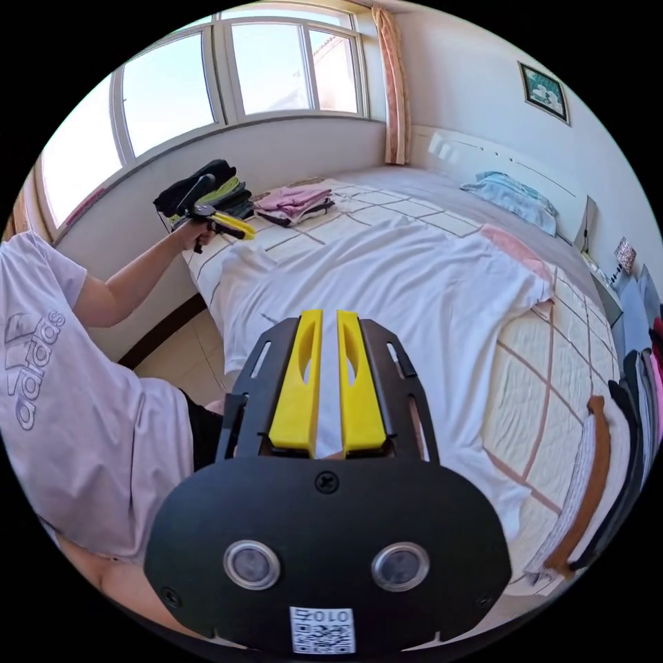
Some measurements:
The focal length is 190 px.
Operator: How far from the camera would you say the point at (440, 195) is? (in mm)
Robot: 852 millimeters
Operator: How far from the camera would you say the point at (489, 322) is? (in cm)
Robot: 31.1 centimeters
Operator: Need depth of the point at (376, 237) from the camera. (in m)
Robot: 0.487 meters
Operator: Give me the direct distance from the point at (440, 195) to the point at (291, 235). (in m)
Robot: 0.980 meters
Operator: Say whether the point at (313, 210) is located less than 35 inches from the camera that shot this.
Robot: yes
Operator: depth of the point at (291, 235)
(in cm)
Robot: 56.3 centimeters
